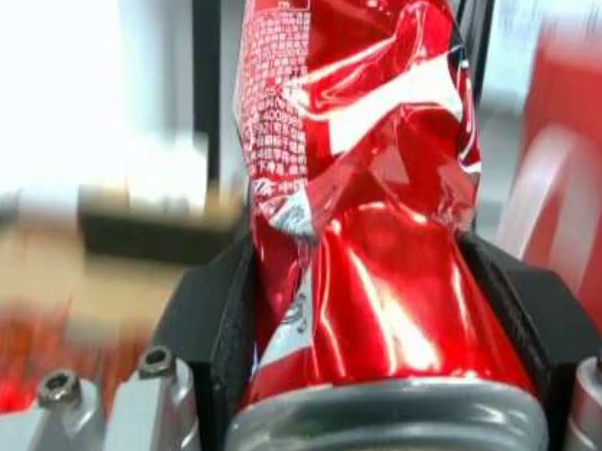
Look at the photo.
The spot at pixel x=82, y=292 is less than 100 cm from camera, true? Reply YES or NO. YES
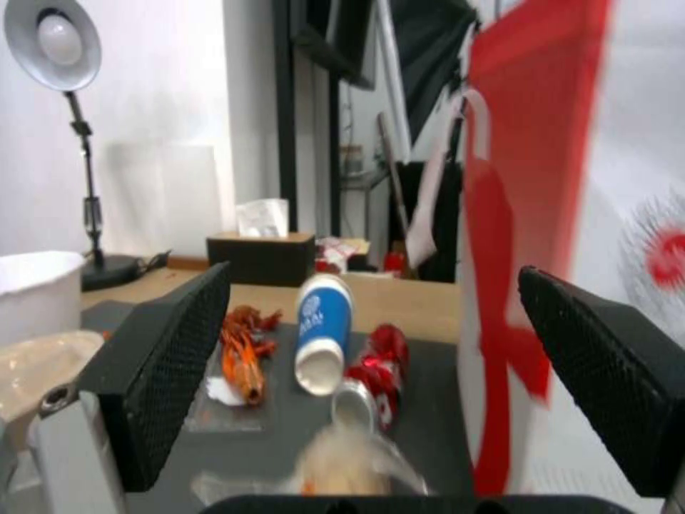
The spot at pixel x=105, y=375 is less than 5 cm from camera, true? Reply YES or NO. NO
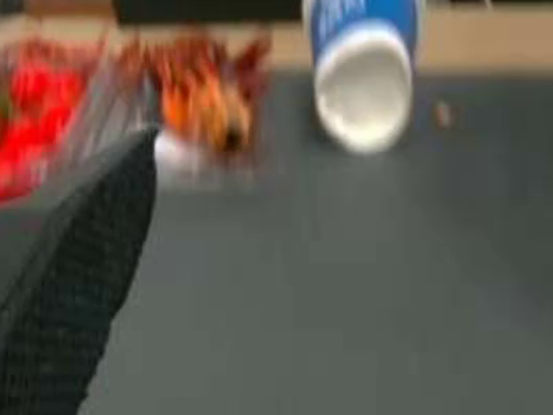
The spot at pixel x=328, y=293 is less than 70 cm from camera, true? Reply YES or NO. YES
